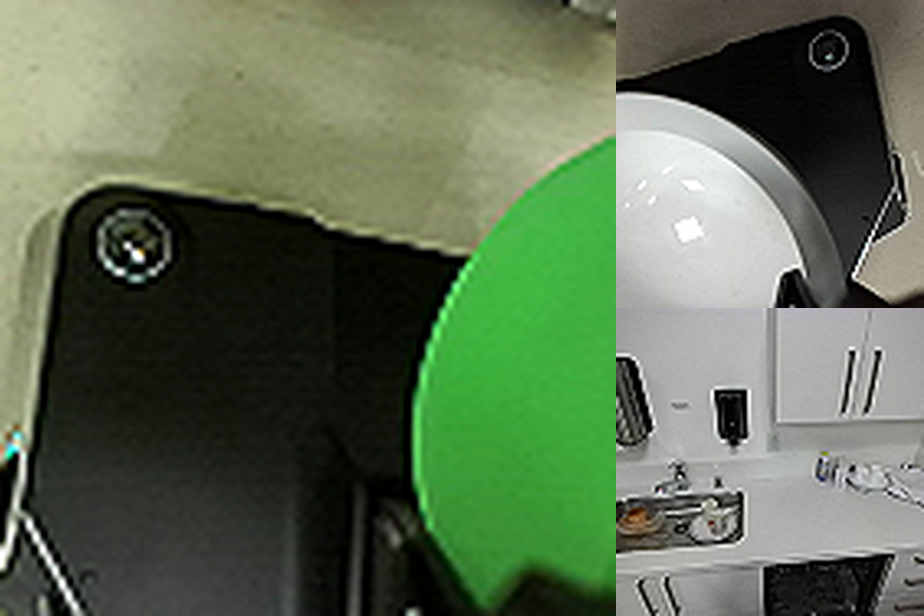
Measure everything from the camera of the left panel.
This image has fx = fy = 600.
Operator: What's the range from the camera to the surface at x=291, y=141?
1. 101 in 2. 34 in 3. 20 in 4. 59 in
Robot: 2. 34 in
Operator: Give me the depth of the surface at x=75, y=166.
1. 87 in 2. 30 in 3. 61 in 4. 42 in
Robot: 2. 30 in
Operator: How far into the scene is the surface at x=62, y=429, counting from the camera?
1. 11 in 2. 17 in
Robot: 2. 17 in
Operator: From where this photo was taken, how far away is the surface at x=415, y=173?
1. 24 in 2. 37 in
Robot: 2. 37 in
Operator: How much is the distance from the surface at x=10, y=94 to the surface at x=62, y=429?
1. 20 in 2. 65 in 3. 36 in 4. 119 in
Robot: 1. 20 in
